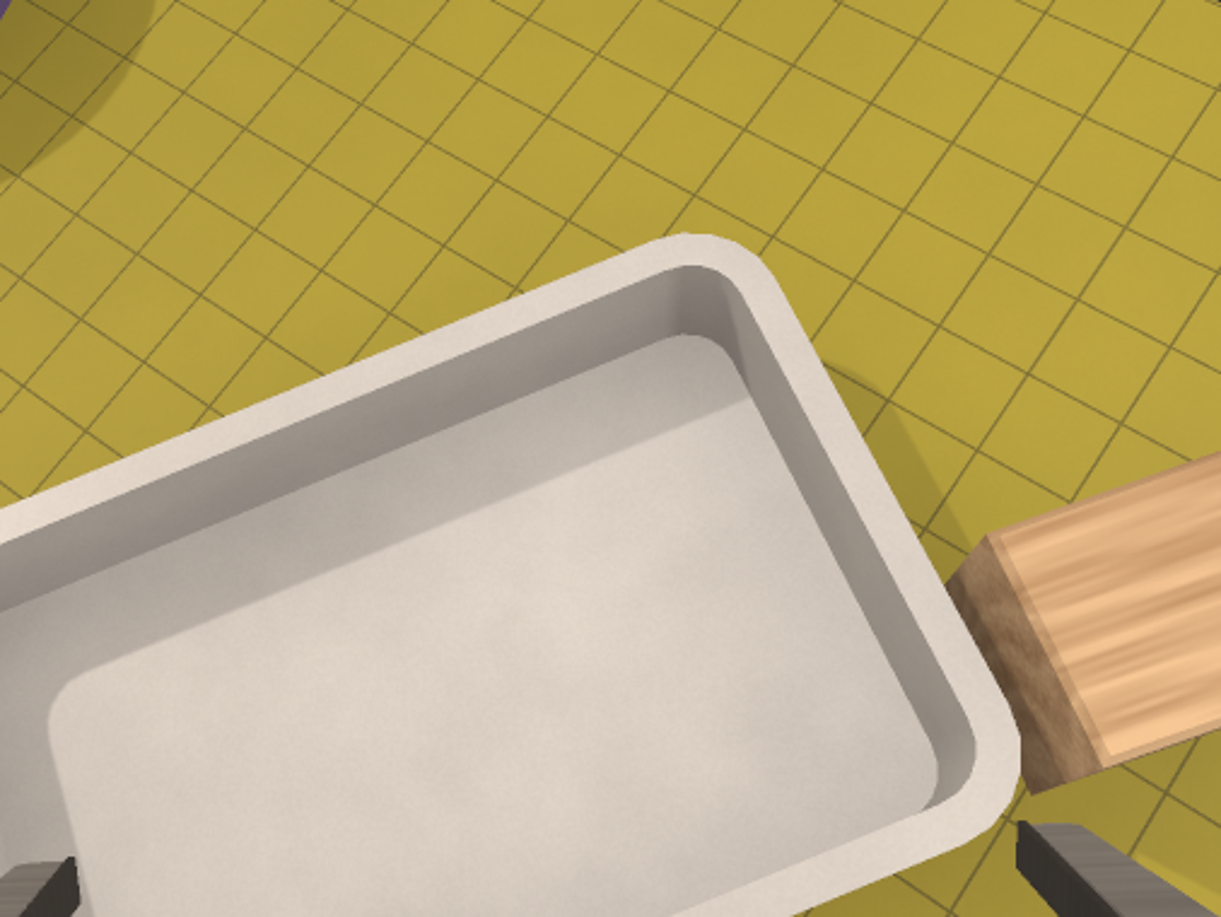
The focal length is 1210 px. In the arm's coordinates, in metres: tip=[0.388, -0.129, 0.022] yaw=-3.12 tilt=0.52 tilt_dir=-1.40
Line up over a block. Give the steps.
Block: pixel (1125, 618)
Where the gripper would land: (589, 894)
Offset right in the image ≈ 0.085 m
Offset up in the image ≈ 0.036 m
Image right, in the arm's axes = (cos(yaw), sin(yaw)) = (cos(-3.12), sin(-3.12)) = (-1.000, -0.022)
Image up, in the arm's axes = (-sin(yaw), cos(yaw)) = (0.022, -1.000)
Move = offset right × image right + offset up × image up = 0.085 × (-1.000, -0.022) + 0.036 × (0.022, -1.000) = (-0.084, -0.038) m
New position = tip + move = (0.388, -0.129) + (-0.084, -0.038) = (0.304, -0.167) m
Distance to move = √((-0.084)² + (-0.038)²) = 0.092 m
Lined up to begin with (within 0.02 m)? 0.092 ≥ 0.02, so no
